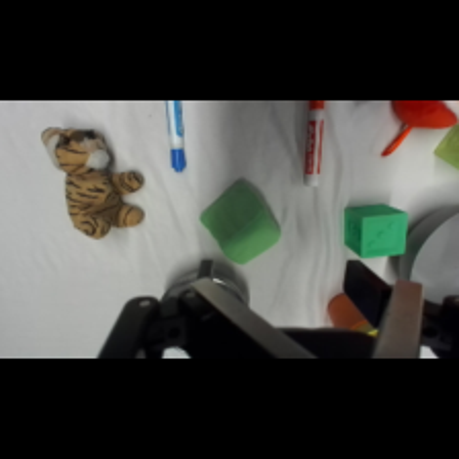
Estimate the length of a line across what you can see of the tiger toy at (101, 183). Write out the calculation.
True size: about 12.5 cm
Edges: (82, 129), (116, 226)
Apparent size = sqrt((116 - 82)^2 + (226 - 129)^2) = 103 px
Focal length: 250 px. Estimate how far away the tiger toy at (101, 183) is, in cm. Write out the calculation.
Depth = focal length * true size / apparent size = 250 * 12.5 / 103 = 30.3 cm
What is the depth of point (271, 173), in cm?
33.8
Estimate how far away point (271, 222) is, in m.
0.334
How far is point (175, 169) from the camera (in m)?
0.327
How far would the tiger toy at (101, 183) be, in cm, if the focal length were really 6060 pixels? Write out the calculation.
Depth = focal length * true size / apparent size = 6060 * 12.5 / 103 = 735.4 cm
